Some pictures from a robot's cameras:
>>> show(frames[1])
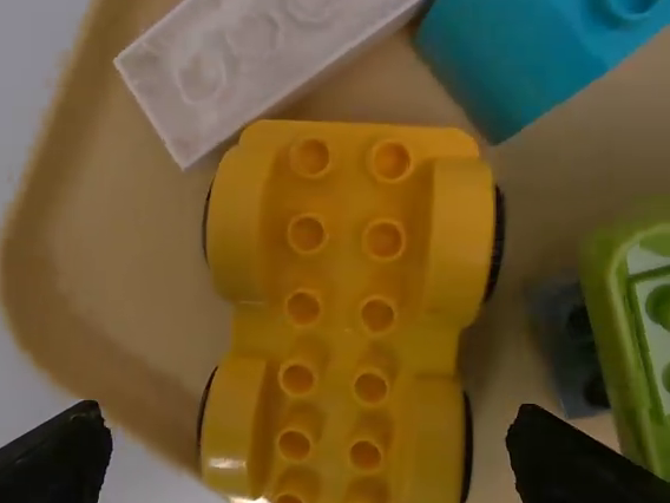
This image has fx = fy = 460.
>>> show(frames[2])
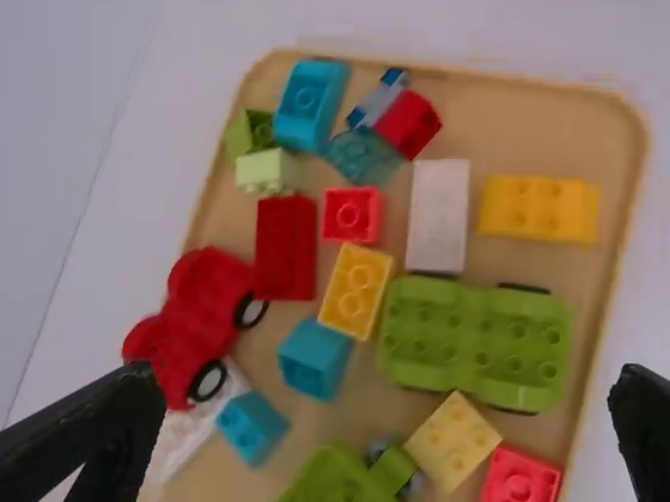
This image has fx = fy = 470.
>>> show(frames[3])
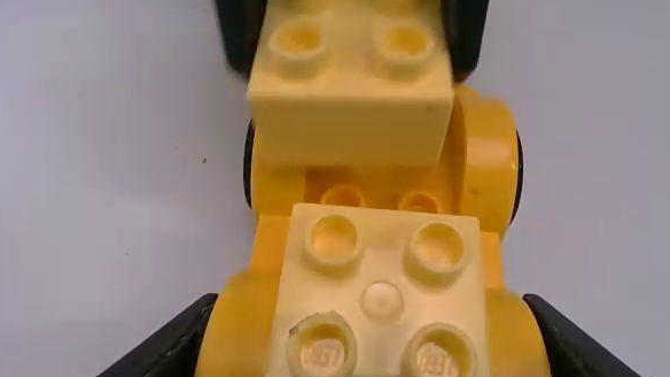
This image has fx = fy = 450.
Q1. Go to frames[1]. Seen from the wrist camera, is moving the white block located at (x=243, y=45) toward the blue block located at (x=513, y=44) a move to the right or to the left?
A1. Right.

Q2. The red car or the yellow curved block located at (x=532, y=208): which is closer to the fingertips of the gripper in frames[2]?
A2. The yellow curved block.

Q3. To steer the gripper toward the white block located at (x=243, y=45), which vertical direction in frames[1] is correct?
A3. Up.

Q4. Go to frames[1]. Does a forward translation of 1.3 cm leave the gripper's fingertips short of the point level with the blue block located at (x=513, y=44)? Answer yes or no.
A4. Yes.

